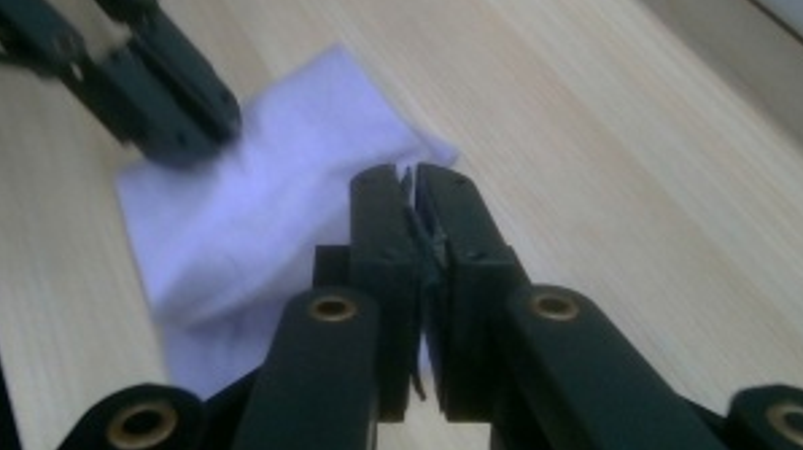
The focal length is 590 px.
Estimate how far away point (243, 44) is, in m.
0.213
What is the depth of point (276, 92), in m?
0.193
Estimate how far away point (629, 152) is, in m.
0.180
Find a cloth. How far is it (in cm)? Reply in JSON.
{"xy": [233, 219], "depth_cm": 17.2}
